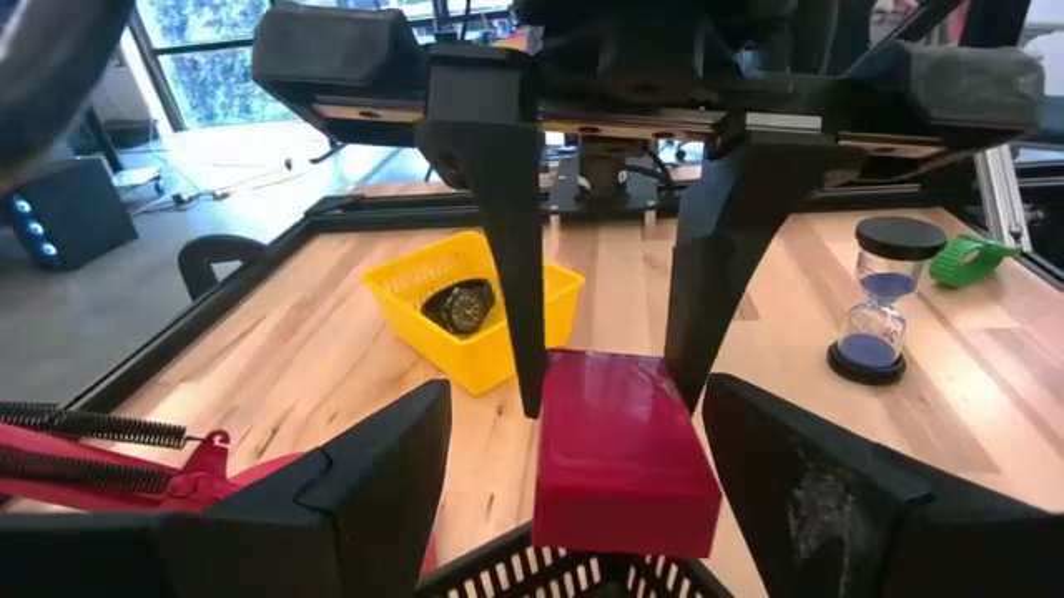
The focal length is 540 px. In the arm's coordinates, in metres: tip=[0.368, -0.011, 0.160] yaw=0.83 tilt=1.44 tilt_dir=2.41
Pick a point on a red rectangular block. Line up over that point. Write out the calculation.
Red rectangular block: pixel (619, 449)
Going straight down, the gripper lands at: (587, 431)
Error right in the picture ≈ 0.005 m
Error up in the picture ≈ -0.006 m
Picture right, in the arm's axes = (cos(yaw), sin(yaw)) = (cos(0.83), sin(0.83)) = (0.675, 0.738)
Picture up, in the arm's axes = (-sin(yaw), cos(yaw)) = (-0.738, 0.675)
Move = error right × picture right + error up × picture up = 0.005 × (0.675, 0.738) + (-0.006) × (-0.738, 0.675) = (0.008, 0.000) m
Target = tip + move = (0.368, -0.011) + (0.008, 0.000) = (0.376, -0.011) m
Distance to move = √(0.008² + 0.000²) = 0.008 m
Lined up before the move (within 0.02 m)? 0.008 < 0.02, so yes
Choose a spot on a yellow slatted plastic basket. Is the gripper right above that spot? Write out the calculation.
Yellow slatted plastic basket: pixel (399, 308)
Going straight down, the gripper lands at: (587, 431)
Error right in the picture ≈ -0.123 m
Error up in the picture ≈ 0.267 m
Picture right, in the arm's axes = (cos(yaw), sin(yaw)) = (cos(0.83), sin(0.83)) = (0.675, 0.738)
Picture up, in the arm's axes = (-sin(yaw), cos(yaw)) = (-0.738, 0.675)
Move = error right × picture right + error up × picture up = -0.123 × (0.675, 0.738) + 0.267 × (-0.738, 0.675) = (-0.280, 0.089) m
Target = tip + move = (0.368, -0.011) + (-0.280, 0.089) = (0.088, 0.078) m
Distance to move = √((-0.280)² + 0.089²) = 0.294 m
Lined up (within 0.02 m)? 0.294 ≥ 0.02, so no
